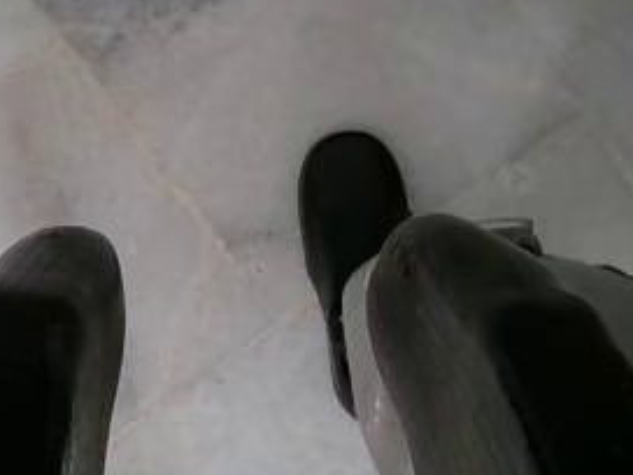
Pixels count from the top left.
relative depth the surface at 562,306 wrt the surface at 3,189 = -57.9 cm.
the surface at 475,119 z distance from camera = 66.0 cm.
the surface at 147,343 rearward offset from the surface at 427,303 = 58.9 cm.
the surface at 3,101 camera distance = 64.9 cm.
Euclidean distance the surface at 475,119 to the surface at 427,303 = 58.7 cm.
